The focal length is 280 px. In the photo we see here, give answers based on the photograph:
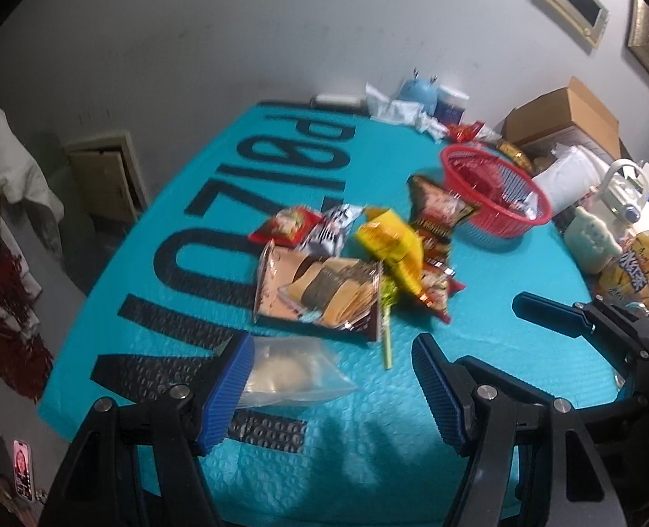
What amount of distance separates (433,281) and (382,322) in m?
0.059

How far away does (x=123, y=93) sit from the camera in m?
0.541

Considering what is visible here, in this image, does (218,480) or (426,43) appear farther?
(426,43)

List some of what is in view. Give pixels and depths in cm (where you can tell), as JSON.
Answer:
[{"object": "teal mat", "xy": [360, 452], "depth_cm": 15.9}, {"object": "bagged yellow snack", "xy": [639, 273]}, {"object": "cardboard box", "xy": [566, 118]}, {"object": "dark red chip bag", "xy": [437, 214], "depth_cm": 24.8}, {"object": "yellow packet", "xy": [389, 241], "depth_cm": 21.7}, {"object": "brown wafer pack", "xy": [318, 294], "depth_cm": 21.3}]

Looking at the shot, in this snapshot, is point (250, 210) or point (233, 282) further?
point (250, 210)

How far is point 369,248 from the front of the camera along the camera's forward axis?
0.217 meters

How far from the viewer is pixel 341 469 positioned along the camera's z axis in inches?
5.93

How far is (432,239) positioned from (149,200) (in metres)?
0.956

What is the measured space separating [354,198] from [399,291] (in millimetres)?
153

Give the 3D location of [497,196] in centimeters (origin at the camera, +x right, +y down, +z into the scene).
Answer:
(23.5, -9.1, 32.4)

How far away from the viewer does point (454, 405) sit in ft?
0.229

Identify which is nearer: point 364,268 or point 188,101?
point 364,268

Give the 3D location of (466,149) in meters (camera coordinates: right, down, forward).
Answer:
(0.220, -0.178, 0.372)

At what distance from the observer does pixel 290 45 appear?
0.483 meters

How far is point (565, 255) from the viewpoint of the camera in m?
0.312

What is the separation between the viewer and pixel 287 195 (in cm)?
32.7

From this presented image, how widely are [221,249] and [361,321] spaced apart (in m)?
0.151

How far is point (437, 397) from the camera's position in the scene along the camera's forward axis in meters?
0.084
